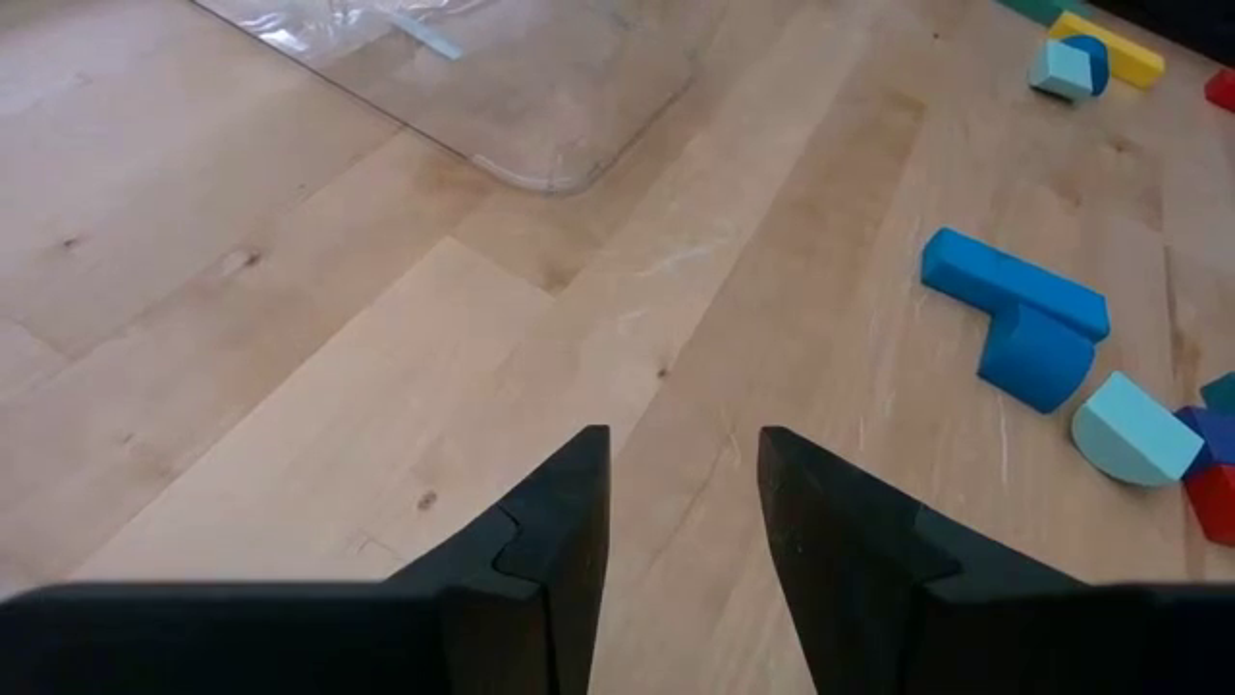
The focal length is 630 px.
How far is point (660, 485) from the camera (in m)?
0.188
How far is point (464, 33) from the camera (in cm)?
29.2
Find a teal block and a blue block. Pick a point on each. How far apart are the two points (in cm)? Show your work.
Teal block: pixel (1143, 446), depth ≈ 21.5 cm
Blue block: pixel (971, 271), depth ≈ 25.5 cm
Offset across the image ≈ 7.6 cm
Depth offset = 25.5 - 21.5 = 4.0 cm
Total distance = √(offset across the image² + depth offset²) = √(7.6² + 4.0²) = 8.6 cm
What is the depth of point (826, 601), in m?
0.078
